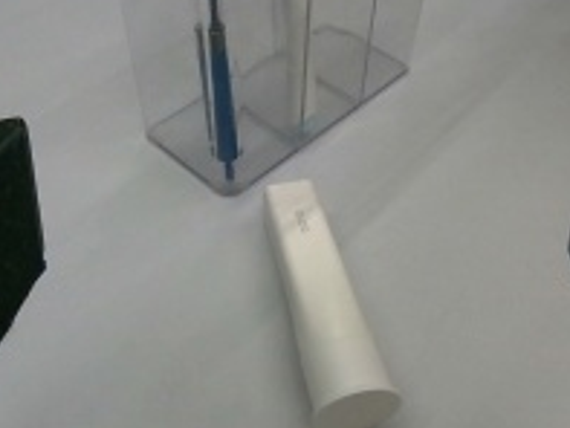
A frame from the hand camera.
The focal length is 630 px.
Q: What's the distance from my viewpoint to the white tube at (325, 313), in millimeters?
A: 196 millimeters
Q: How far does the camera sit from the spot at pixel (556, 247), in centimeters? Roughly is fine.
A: 24 centimeters
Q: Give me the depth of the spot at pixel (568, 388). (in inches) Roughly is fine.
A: 8 inches
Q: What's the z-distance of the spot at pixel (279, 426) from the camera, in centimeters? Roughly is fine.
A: 20 centimeters
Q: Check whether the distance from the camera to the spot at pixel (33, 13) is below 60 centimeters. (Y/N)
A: Y
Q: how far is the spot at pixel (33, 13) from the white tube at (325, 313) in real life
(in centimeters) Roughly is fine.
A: 26 centimeters
